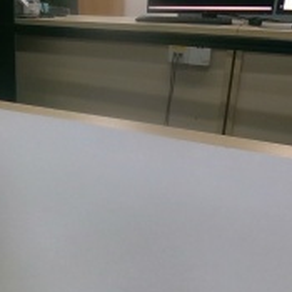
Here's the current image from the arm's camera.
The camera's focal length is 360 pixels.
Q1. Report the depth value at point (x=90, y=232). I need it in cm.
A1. 28.3 centimeters.

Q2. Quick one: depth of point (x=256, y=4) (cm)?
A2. 164.7 centimeters.

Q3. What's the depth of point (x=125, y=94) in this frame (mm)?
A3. 1634 millimeters.

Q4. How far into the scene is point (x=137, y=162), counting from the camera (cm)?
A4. 41.0 centimeters.

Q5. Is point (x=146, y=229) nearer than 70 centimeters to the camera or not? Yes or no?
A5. Yes.

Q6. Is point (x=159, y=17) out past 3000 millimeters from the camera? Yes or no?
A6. No.

